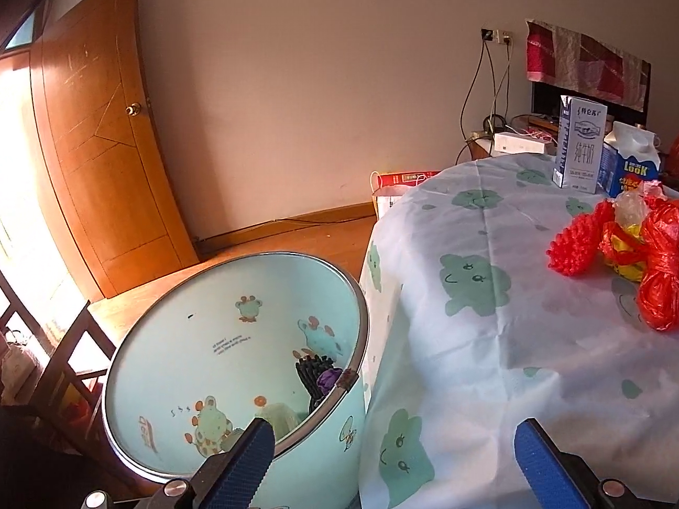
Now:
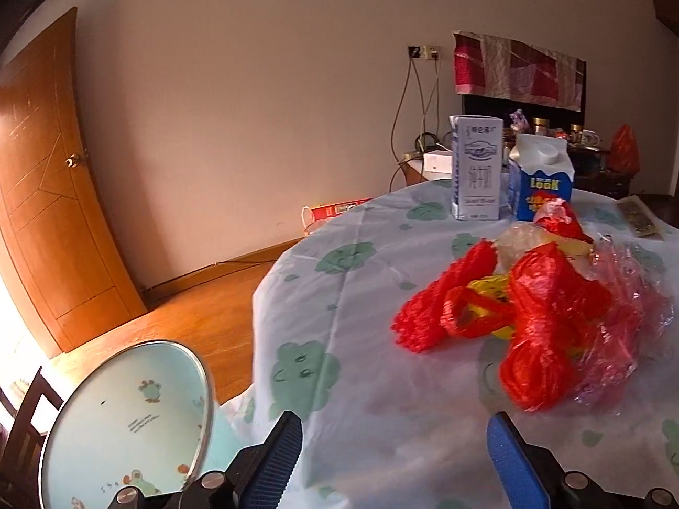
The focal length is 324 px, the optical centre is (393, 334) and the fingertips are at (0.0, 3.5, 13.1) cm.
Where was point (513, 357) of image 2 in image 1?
[650, 284]
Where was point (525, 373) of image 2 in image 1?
[661, 295]
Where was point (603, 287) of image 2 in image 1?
out of view
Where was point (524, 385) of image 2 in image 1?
[659, 306]
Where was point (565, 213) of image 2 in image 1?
[661, 192]
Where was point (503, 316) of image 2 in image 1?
[638, 253]
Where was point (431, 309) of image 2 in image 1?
[590, 236]
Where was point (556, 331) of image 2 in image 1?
out of view
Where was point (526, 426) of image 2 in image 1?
[659, 341]
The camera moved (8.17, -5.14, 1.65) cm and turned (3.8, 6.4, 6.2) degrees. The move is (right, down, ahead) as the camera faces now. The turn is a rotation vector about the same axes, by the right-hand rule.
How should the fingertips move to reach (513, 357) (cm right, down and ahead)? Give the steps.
Same point in image 1: (650, 284)
Lens distortion: too large to triangulate
Depth ≈ 16.6 cm
Right of the camera ≈ 6.5 cm
Down from the camera ≈ 1.2 cm
Offset = (right, down, depth) - fingertips = (6.5, 1.2, 16.6) - (0.0, 3.5, 13.1) = (6.5, -2.3, 3.5) cm
Between the fingers? no
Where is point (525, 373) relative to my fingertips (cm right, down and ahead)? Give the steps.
Same point in image 1: (661, 295)
Lens distortion: too large to triangulate
Depth ≈ 15.6 cm
Right of the camera ≈ 6.8 cm
Down from the camera ≈ 2.0 cm
Offset = (right, down, depth) - fingertips = (6.8, 2.0, 15.6) - (0.0, 3.5, 13.1) = (6.8, -1.5, 2.5) cm
Between the fingers? no
